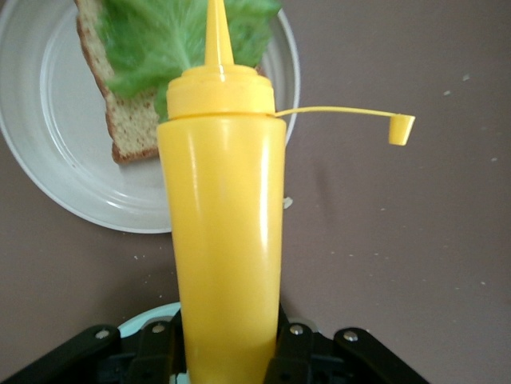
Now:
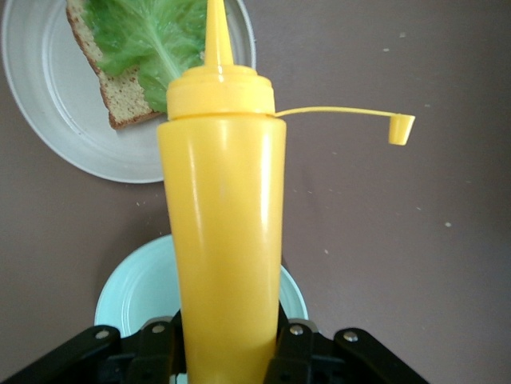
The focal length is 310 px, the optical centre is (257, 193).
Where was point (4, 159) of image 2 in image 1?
out of view
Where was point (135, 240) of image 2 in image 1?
[127, 303]
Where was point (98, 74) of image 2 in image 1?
[106, 96]
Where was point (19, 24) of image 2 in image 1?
[18, 33]
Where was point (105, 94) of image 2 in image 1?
[111, 121]
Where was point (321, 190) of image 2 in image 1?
[364, 253]
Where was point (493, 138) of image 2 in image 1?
out of view
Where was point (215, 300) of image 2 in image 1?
moved
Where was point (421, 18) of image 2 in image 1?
[486, 60]
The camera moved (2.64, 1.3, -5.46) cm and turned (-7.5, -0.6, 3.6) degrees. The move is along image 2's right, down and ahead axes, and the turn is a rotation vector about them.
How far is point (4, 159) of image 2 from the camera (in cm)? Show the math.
Same point in image 1: out of view, so can't triangulate
Depth by eye ≈ 28.0 cm
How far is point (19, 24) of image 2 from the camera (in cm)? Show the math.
Same point in image 1: (18, 33)
Lens distortion: small
Without the rotation = (18, 33) rotated by (7.5, 0.6, -3.6) degrees = (-7, -4)
Parallax in y = -4 − 24 = -28 px
Pixels from centre = -4 − 193 = -197 px
Depth = (focal length × move down − pixels from centre × move ahead) ÷ parallax = (310 × 1.3 − (-197) × (-5.46)) ÷ (-28) = (403 − 1075.62) ÷ (-28) = -672.62 ÷ (-28) = 24.0 cm
